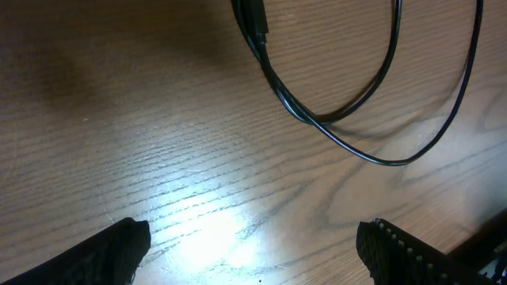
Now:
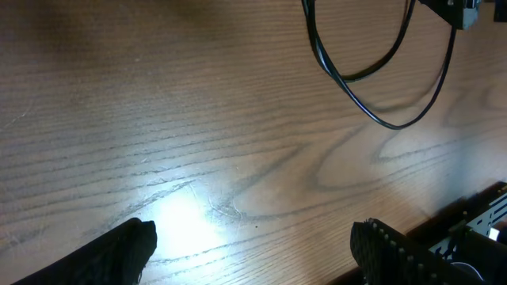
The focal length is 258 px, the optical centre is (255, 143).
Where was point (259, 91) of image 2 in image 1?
[245, 131]
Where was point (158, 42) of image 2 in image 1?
[111, 95]
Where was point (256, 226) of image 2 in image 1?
[259, 280]
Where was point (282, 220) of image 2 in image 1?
[290, 268]
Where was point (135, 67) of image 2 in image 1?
[87, 129]
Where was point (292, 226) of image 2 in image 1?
[304, 273]
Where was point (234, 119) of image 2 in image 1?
[218, 167]
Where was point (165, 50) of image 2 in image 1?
[121, 103]
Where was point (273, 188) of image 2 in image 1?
[276, 236]
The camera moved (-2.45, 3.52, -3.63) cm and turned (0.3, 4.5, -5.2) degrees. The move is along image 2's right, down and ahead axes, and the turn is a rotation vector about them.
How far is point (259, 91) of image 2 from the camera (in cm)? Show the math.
In image 1: (245, 131)
Lens distortion: small
Without the rotation = (245, 131) rotated by (-0.3, -4.5, 5.2) degrees = (226, 130)
Parallax in y = 130 - 91 = 39 px
Pixels from centre = 130 - 143 = -13 px
Depth = (focal length × move down - pixels from centre × move ahead) / parallax = (258 × 3.52 - (-13) × (-3.63)) / 39 = (908.16 - 47.19) / 39 = 860.97 / 39 = 22.1 cm
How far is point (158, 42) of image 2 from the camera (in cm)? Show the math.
In image 1: (111, 95)
Lens distortion: small
Without the rotation = (111, 95) rotated by (-0.3, -4.5, 5.2) degrees = (89, 80)
Parallax in x = 89 - 158 = -69 px
Pixels from centre = 89 - 255 = -166 px
Depth = (focal length × move right - pixels from centre × move ahead) / parallax = (258 × (-2.45) - (-166) × (-3.63)) / (-69) = (-632.1 - 602.58) / (-69) = -1234.68 / (-69) = 17.9 cm
